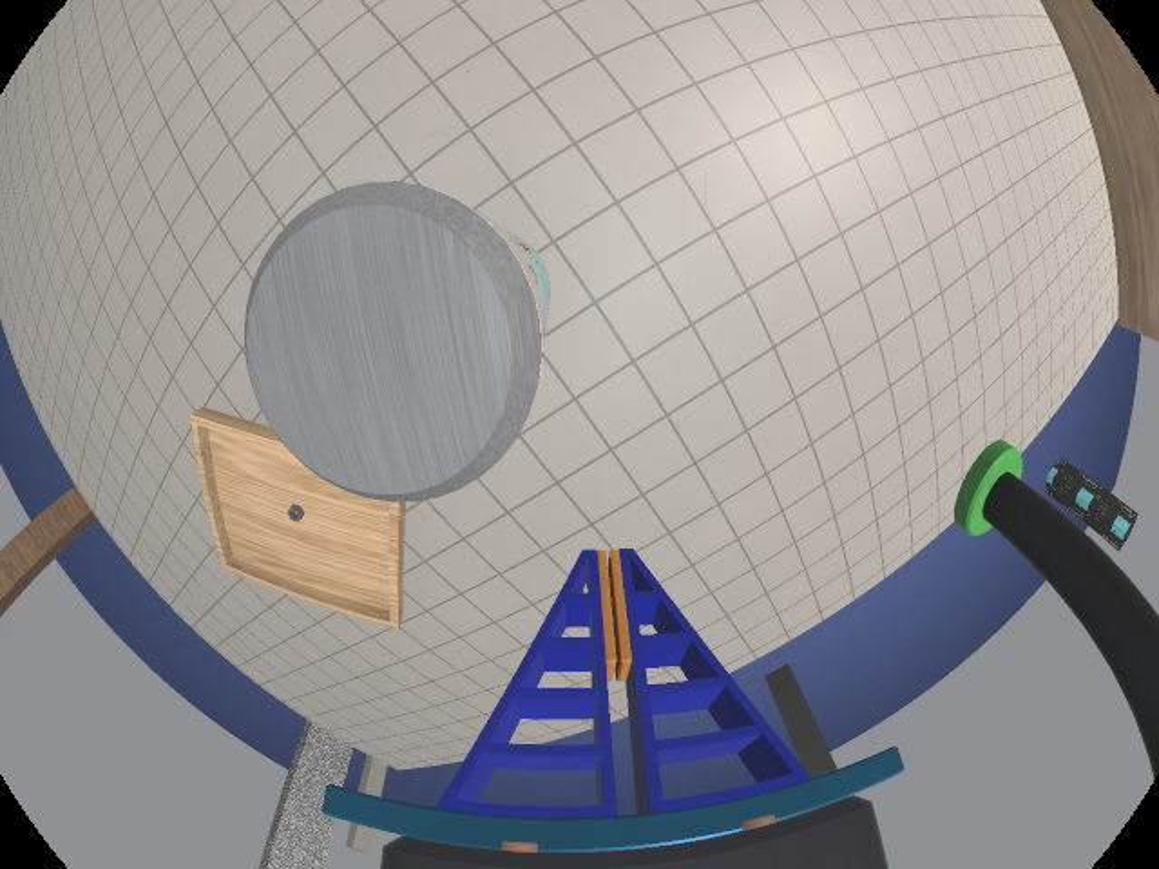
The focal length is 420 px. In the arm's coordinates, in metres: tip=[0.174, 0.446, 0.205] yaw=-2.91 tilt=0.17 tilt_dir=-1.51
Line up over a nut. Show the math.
Nut: pixel (292, 513)
Going straight down, the gripper lands at: (580, 409)
Offset right in the picture ≈ -0.177 m
Offset up in the picture ≈ -0.061 m
Picture right, in the arm's axes = (cos(yaw), sin(yaw)) = (cos(-2.91), sin(-2.91)) = (-0.973, -0.230)
Picture up, in the arm's axes = (-sin(yaw), cos(yaw)) = (0.230, -0.973)
Move = offset right × picture right + offset up × picture up = -0.177 × (-0.973, -0.230) + (-0.061) × (0.230, -0.973) = (0.158, 0.100) m
Target = tip + move = (0.174, 0.446) + (0.158, 0.100) = (0.332, 0.546) m
Length of the move = √(0.158² + 0.100²) = 0.187 m
Already lined up (within 0.02 m)? 0.187 ≥ 0.02, so no
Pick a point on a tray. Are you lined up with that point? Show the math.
Tray: pixel (287, 549)
Going straight down, the gripper lands at: (580, 409)
Offset right in the picture ≈ -0.197 m
Offset up in the picture ≈ -0.093 m
Picture right, in the arm's axes = (cos(yaw), sin(yaw)) = (cos(-2.91), sin(-2.91)) = (-0.973, -0.230)
Picture up, in the arm's axes = (-sin(yaw), cos(yaw)) = (0.230, -0.973)
Move = offset right × picture right + offset up × picture up = -0.197 × (-0.973, -0.230) + (-0.093) × (0.230, -0.973) = (0.170, 0.136) m
Target = tip + move = (0.174, 0.446) + (0.170, 0.136) = (0.344, 0.582) m
Length of the move = √(0.170² + 0.136²) = 0.218 m
Lined up (within 0.02 m)? 0.218 ≥ 0.02, so no
